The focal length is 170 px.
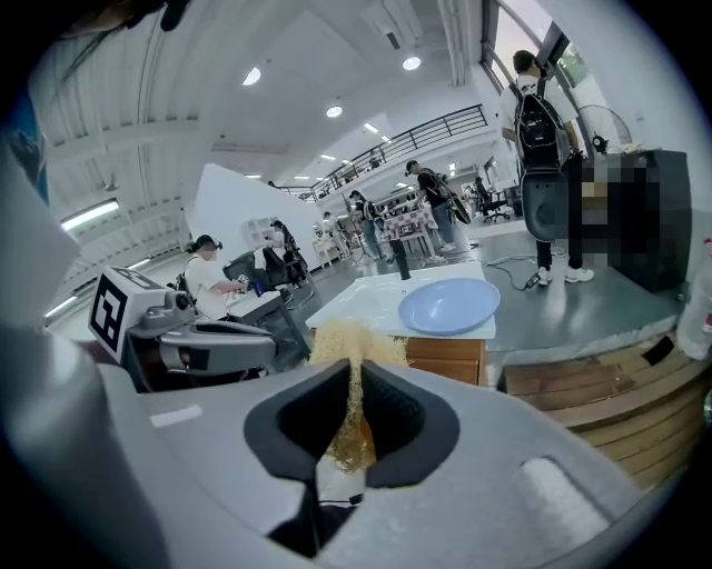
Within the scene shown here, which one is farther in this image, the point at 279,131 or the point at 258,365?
the point at 279,131

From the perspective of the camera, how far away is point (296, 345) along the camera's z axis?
148.2 centimetres

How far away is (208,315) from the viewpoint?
1118mm

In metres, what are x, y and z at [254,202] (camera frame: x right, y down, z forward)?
(-2.414, -1.793, 3.494)

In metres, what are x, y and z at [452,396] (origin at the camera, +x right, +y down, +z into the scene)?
(0.037, 0.045, 0.051)

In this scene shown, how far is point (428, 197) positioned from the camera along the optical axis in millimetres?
2121

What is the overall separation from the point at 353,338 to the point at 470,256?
2303mm

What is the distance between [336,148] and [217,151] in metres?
3.758

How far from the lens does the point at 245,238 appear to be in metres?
3.223

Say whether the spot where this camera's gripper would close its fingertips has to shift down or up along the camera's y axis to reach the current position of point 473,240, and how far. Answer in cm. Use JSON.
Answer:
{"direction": "up", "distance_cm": 66.2}

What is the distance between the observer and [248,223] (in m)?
3.283

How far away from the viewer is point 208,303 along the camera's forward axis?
1131 millimetres

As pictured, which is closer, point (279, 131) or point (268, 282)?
point (268, 282)

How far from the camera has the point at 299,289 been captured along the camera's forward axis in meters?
3.273

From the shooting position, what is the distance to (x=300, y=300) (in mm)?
2580

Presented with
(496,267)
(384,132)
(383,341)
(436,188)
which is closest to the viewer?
(383,341)

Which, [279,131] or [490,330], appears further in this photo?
[279,131]

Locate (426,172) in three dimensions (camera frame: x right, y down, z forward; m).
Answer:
(1.001, -1.467, 2.031)

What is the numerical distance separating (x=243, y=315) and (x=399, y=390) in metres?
1.427

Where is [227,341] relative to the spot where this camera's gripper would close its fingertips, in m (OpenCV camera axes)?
(-0.094, -0.002, 0.004)

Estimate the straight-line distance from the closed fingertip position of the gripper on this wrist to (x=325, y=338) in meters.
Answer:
0.026

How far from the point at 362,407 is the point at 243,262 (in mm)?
2716

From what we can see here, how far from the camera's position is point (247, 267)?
223.6 cm

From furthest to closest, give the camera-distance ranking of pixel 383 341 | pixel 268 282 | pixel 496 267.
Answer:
pixel 268 282 → pixel 496 267 → pixel 383 341

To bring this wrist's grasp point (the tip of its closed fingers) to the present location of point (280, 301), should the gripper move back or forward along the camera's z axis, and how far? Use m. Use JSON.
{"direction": "forward", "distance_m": 1.275}

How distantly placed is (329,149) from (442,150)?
3.679 m
